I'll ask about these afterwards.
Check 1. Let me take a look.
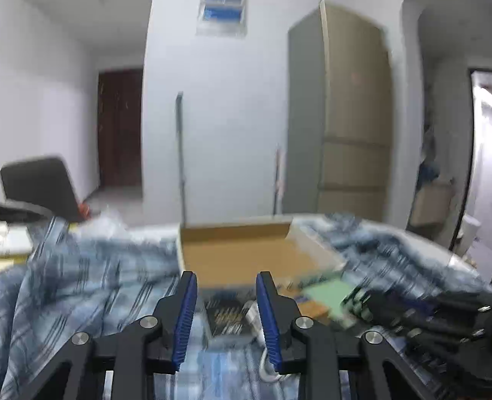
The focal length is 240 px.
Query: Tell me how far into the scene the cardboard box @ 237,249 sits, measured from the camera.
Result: approx. 43.8 centimetres
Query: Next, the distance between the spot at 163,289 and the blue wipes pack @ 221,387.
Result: approx. 17.6 centimetres
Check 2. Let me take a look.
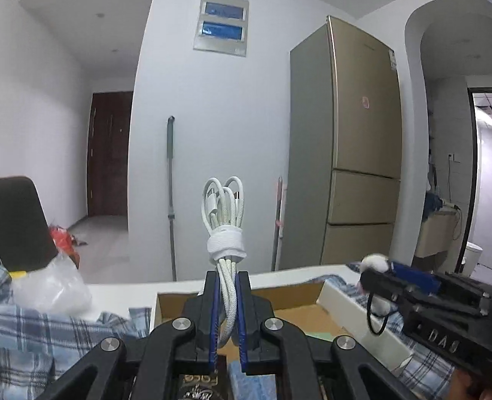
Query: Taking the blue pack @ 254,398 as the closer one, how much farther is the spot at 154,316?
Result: approx. 6.8 centimetres
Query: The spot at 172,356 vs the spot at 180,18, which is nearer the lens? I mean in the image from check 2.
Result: the spot at 172,356
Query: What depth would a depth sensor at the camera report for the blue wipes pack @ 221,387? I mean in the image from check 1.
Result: approx. 16.6 centimetres
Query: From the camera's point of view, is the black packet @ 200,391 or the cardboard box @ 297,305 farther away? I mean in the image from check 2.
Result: the cardboard box
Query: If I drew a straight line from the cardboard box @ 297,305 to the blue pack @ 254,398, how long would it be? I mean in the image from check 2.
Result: approx. 18.7 centimetres
